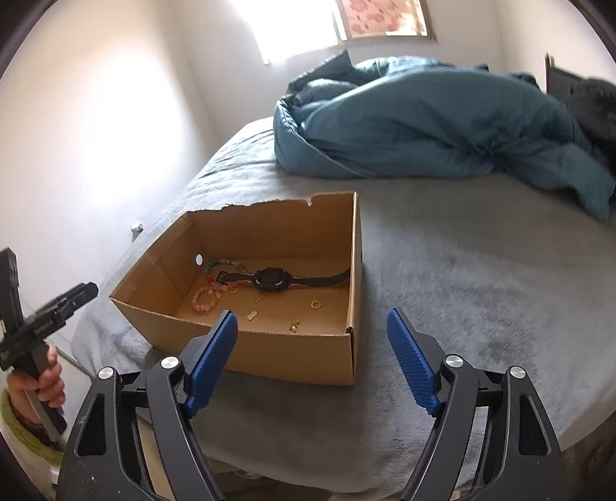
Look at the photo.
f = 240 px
Tell me the distance between the camera and pixel (236, 351).
Answer:
20.3 cm.
How far is pixel (236, 351) away from pixel (419, 178)?
Answer:
55.2 cm.
please estimate depth for pixel (291, 52)
Answer:
144.9 cm.
Depth of pixel (194, 232) from the viewer?
Answer:
40.1 cm.
What's the depth to pixel (156, 97)?
Answer:
126.2 cm.
